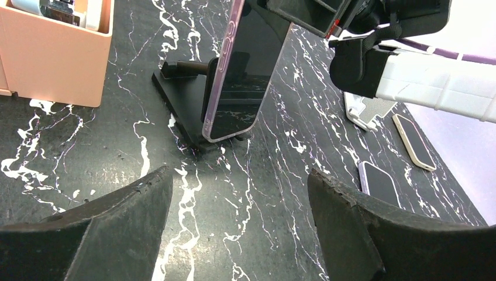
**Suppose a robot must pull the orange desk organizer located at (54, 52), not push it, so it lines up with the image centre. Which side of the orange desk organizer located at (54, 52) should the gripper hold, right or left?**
right

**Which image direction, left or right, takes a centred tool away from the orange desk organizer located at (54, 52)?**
right

